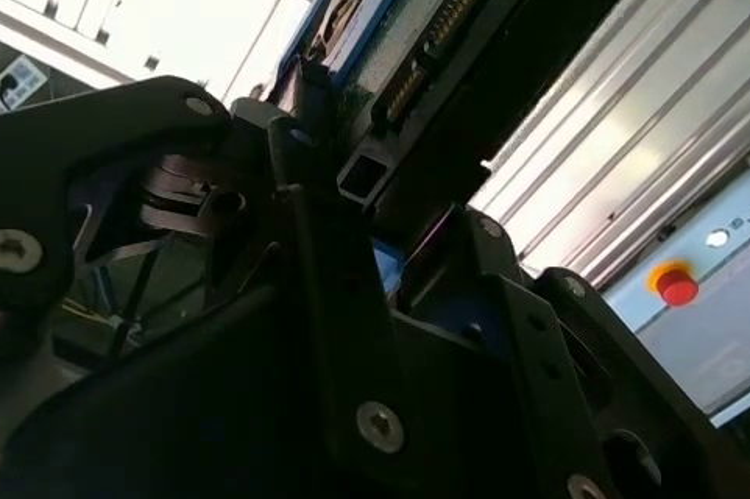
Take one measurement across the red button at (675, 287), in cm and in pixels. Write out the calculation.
Real size ≈ 3.1 cm
Opposite edges: (662, 274), (690, 302)
Apparent size = √((690 - 662)² + (302 - 274)²) = 40 px
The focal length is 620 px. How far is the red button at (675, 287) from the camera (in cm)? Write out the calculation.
Distance = focal length · real size / apparent size = 620 · 3.1 / 40 = 48.0 cm
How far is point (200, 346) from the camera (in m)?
0.07
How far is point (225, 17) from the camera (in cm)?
45.2
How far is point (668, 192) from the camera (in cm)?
52.1
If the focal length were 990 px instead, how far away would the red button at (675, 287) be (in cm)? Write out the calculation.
Distance = focal length · real size / apparent size = 990 · 3.1 / 40 = 76.7 cm
